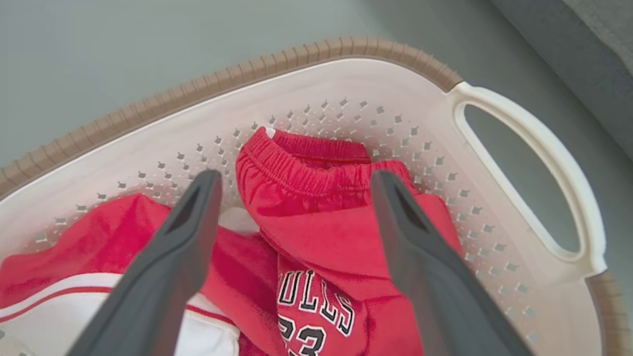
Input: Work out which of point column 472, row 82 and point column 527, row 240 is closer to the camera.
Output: point column 527, row 240
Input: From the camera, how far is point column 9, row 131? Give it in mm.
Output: 342
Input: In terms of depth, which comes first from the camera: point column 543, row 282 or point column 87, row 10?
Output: point column 543, row 282
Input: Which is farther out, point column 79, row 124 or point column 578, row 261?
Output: point column 79, row 124
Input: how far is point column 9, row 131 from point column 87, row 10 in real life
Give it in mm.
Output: 158
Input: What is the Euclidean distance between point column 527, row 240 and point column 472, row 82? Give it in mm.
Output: 261
